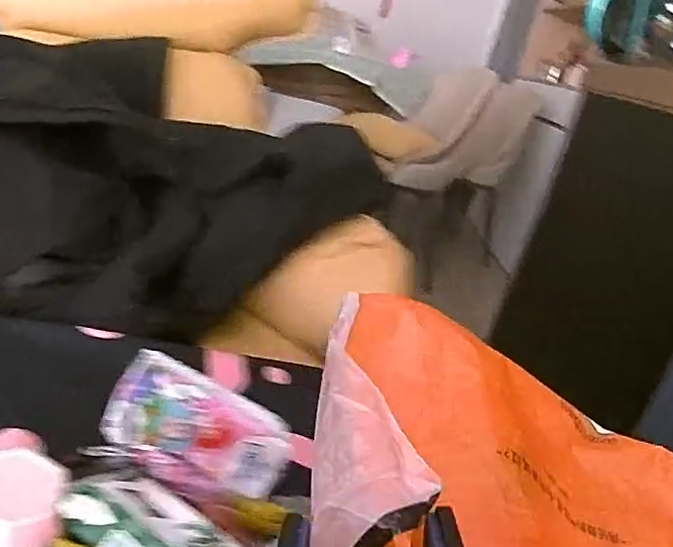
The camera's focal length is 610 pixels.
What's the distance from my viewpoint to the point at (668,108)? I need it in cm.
59
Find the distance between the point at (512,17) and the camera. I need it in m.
3.86
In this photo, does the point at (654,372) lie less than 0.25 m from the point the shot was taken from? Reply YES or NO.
NO
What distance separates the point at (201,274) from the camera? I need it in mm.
625
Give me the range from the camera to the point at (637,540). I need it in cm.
15
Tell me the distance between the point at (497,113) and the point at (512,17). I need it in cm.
172
